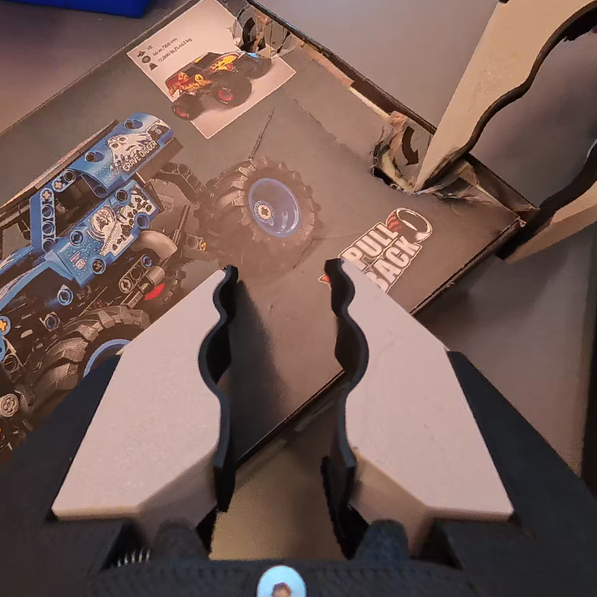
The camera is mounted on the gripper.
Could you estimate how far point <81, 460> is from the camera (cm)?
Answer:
Roughly 6.7 cm from the viewpoint.
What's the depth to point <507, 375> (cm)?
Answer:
Roughly 19.8 cm from the viewpoint.
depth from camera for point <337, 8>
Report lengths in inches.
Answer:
Somewhere near 11.6 in.
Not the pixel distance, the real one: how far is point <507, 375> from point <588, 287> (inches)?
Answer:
roughly 2.5 in
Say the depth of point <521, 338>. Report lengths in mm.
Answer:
It's 203 mm away.
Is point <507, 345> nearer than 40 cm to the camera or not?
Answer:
yes
